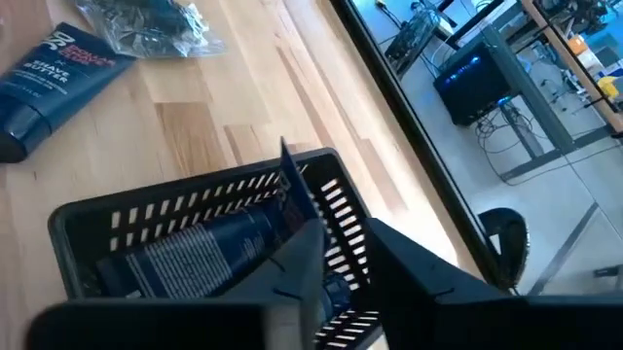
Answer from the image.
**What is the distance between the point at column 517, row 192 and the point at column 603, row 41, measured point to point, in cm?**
Approx. 124.6 centimetres.

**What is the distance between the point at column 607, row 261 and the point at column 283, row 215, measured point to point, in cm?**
Approx. 432.8 centimetres.

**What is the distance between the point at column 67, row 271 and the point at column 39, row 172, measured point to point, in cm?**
Approx. 8.5 centimetres.

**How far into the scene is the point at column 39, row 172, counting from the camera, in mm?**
Approx. 160 millimetres.

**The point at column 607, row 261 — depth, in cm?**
Approx. 320.2 centimetres.

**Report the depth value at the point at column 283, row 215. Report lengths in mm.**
Approx. 192 millimetres.

